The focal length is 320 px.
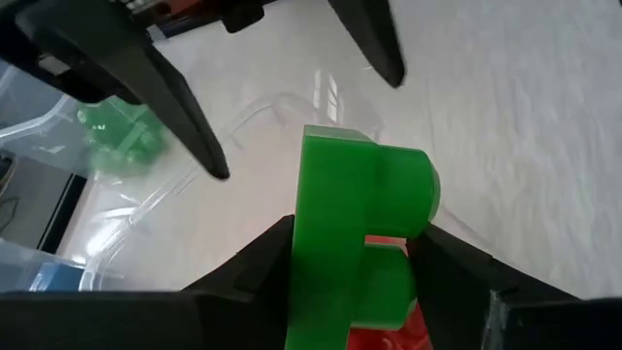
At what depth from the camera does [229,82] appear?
489 millimetres

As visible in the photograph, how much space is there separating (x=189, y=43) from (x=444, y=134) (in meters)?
0.506

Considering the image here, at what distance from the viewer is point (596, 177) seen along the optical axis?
25.2 centimetres

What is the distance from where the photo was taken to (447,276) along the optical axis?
0.074 metres

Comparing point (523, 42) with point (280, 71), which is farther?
point (280, 71)

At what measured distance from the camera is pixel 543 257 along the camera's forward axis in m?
0.242

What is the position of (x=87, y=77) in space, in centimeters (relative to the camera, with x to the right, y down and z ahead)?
(-9.1, -4.1, 12.5)

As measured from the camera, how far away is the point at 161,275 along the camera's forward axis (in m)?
0.371

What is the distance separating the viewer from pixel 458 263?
2.77 inches

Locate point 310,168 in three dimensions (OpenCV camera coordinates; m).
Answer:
(-0.001, -0.003, 0.078)

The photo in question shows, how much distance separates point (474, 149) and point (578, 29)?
0.548 ft

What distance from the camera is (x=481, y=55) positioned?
342 mm

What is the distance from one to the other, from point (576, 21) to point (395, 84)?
33.9 centimetres

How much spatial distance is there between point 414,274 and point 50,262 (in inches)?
15.84

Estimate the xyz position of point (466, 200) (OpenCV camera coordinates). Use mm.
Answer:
(137, 20, 282)

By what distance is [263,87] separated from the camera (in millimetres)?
455

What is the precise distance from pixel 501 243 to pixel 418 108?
16.1 centimetres

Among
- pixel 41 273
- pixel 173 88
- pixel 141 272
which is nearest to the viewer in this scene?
pixel 173 88

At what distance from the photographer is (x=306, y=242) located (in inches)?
3.20

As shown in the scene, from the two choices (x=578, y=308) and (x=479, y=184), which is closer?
(x=578, y=308)

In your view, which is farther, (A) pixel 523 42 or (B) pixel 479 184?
(A) pixel 523 42

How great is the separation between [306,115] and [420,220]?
330 mm

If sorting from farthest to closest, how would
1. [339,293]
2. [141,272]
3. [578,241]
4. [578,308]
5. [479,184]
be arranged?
[141,272]
[479,184]
[578,241]
[339,293]
[578,308]
